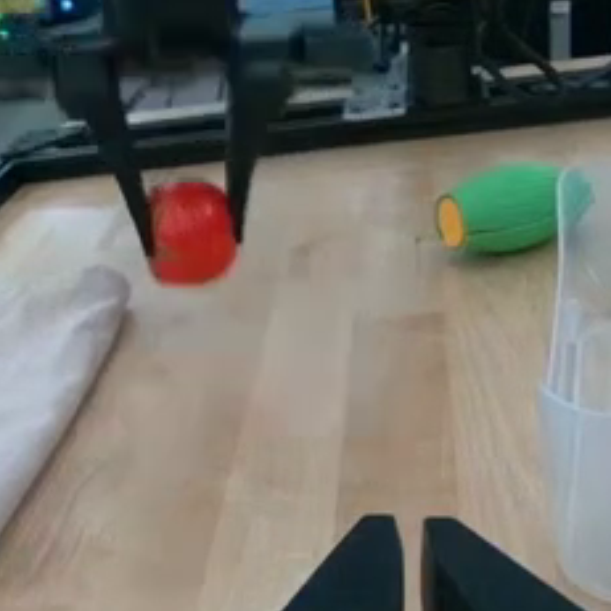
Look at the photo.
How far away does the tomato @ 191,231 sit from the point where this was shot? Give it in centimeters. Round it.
Approx. 40 centimeters

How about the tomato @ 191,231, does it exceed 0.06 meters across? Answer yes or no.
No

